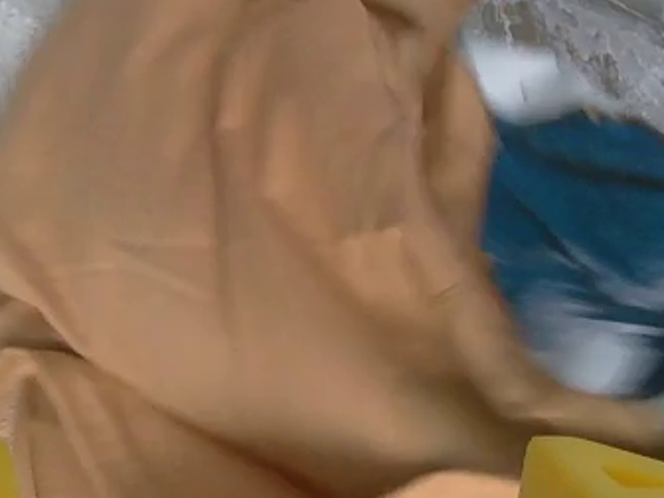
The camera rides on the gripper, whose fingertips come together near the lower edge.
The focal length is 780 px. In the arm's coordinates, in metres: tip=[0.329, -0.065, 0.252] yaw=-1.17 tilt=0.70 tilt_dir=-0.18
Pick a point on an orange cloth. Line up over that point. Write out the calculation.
Orange cloth: at (222, 315)
Where the gripper would land: (25, 346)
Gap right in the image ≈ 0.074 m
Gap up in the image ≈ 0.011 m
Image right, in the arm's axes = (cos(yaw), sin(yaw)) = (cos(-1.17), sin(-1.17)) = (0.390, -0.921)
Image up, in the arm's axes = (-sin(yaw), cos(yaw)) = (0.921, 0.390)
Move = gap right × image right + gap up × image up = 0.074 × (0.390, -0.921) + 0.011 × (0.921, 0.390) = (0.039, -0.064) m
New position = tip + move = (0.329, -0.065) + (0.039, -0.064) = (0.368, -0.129) m
Length of the move = √(0.039² + (-0.064)²) = 0.075 m
Lined up before moving (within 0.02 m)? 0.075 ≥ 0.02, so no
